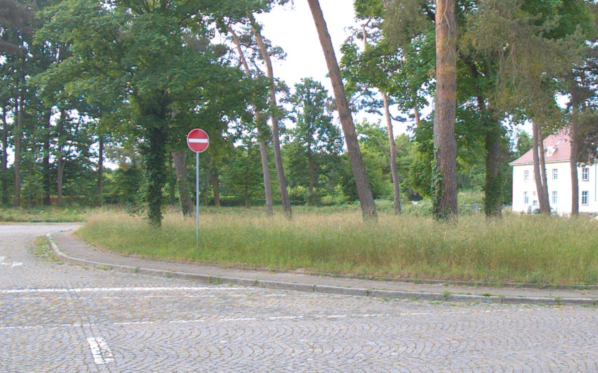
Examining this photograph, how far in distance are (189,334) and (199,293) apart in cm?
451

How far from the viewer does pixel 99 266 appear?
19.0 m

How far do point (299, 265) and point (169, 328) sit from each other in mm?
7398

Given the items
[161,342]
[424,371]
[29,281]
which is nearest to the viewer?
[424,371]

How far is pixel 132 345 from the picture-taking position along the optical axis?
8082 mm

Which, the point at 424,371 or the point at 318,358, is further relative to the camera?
the point at 318,358

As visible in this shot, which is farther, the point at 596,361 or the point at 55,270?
the point at 55,270

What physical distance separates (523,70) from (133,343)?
10768 millimetres

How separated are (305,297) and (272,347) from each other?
4886mm

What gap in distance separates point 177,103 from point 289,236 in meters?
10.7

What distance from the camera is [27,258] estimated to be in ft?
72.0

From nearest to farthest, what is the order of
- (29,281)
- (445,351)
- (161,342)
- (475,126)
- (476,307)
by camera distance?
(445,351)
(161,342)
(476,307)
(29,281)
(475,126)

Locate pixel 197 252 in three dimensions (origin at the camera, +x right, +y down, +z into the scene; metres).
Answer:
(-2.59, 1.61, 18.96)

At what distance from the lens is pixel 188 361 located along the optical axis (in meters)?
7.27

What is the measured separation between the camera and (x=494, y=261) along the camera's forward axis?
14963 mm

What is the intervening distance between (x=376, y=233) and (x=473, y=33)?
4725mm

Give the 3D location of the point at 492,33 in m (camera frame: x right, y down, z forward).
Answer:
(4.18, -3.16, 15.84)

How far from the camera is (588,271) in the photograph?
46.9 feet

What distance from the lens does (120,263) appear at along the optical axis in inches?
749

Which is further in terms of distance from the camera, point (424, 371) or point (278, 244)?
point (278, 244)

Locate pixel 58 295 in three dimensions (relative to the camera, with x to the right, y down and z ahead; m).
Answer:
(-4.04, 1.75, 12.55)

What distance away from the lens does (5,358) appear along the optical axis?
7394mm

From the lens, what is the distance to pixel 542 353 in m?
7.72
